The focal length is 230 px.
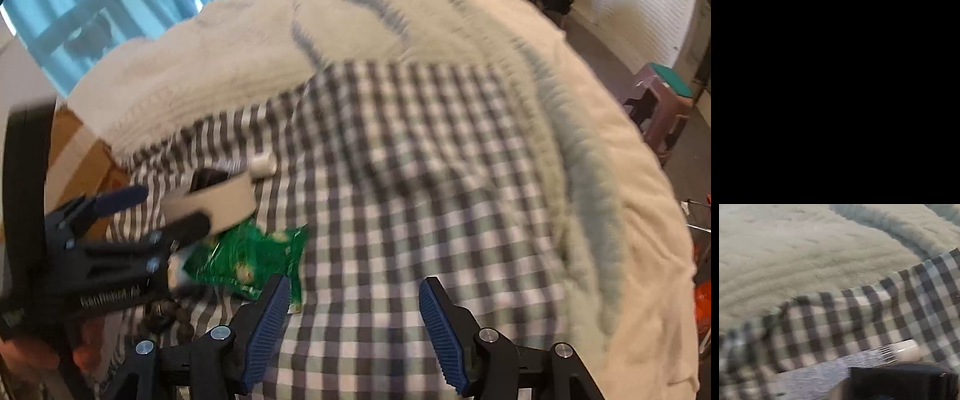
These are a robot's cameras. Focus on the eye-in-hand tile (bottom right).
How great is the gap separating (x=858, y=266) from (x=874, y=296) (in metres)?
0.034

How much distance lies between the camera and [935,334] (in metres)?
0.177

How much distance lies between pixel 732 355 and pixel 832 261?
117mm

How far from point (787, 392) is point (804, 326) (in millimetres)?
52

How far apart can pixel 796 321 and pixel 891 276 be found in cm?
8.9

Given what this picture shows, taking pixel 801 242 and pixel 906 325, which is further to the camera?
pixel 801 242

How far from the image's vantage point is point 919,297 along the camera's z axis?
0.189m

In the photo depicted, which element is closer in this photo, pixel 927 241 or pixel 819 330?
pixel 819 330

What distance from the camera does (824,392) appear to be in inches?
5.97

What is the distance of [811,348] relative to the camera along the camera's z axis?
176 millimetres

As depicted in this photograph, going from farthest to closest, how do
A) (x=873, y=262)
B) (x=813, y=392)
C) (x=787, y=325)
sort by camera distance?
1. (x=873, y=262)
2. (x=787, y=325)
3. (x=813, y=392)

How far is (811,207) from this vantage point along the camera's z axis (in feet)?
1.022

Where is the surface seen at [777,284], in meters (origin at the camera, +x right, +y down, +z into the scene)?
(-0.054, -0.016, 0.192)

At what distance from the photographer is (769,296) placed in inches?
7.38

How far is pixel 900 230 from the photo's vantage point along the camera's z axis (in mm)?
233

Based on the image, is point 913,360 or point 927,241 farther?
point 927,241

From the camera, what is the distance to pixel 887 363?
15.8 centimetres

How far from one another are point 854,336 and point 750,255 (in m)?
0.128

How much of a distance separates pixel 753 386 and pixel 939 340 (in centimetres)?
15.6

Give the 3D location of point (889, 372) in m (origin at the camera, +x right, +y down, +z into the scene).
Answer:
(0.026, 0.036, 0.112)

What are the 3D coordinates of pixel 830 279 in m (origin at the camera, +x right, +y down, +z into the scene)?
(-0.008, -0.019, 0.196)

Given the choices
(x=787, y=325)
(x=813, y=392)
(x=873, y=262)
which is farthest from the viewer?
(x=873, y=262)

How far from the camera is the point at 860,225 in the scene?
0.262 meters
